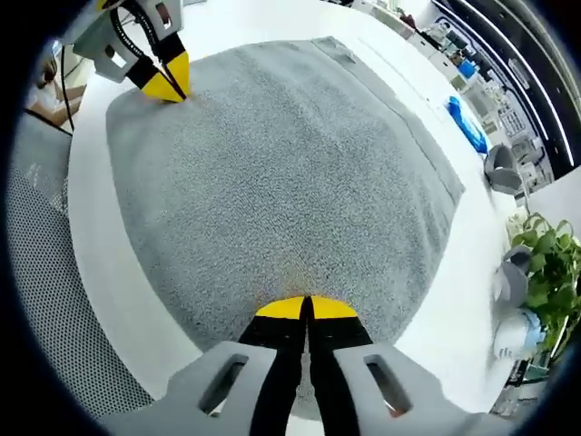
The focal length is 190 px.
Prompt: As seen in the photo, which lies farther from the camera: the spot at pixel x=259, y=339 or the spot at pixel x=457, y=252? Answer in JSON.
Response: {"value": "spot at pixel x=457, y=252"}

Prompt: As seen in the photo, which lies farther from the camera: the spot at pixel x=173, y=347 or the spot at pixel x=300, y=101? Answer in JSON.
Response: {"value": "spot at pixel x=300, y=101"}

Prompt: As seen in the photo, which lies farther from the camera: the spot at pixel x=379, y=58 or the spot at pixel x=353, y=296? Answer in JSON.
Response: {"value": "spot at pixel x=379, y=58"}

